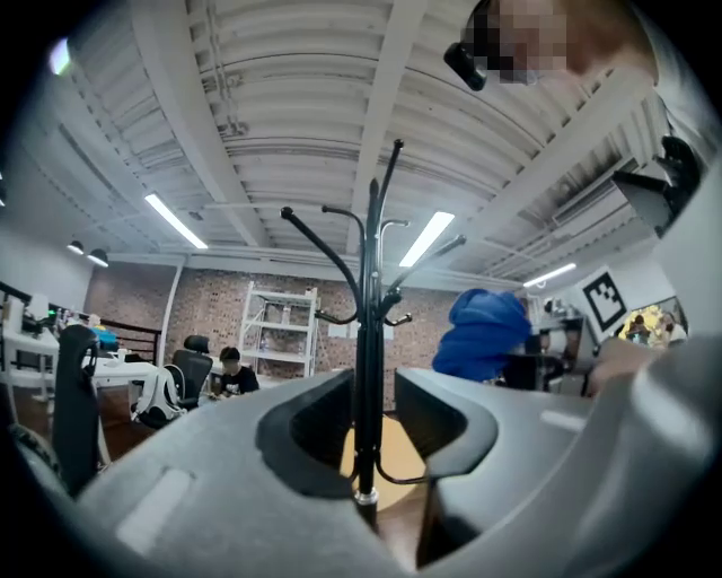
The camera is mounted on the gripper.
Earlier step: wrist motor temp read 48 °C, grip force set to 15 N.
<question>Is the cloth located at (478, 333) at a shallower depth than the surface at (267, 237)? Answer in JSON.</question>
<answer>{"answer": true}</answer>
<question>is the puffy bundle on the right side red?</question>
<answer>No, the puffy bundle on the right is blue.</answer>
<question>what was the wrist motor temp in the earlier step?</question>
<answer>It was 48 °C</answer>
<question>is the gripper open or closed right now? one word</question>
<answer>Open</answer>
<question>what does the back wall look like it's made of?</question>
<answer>It looks like it's made of brick.</answer>
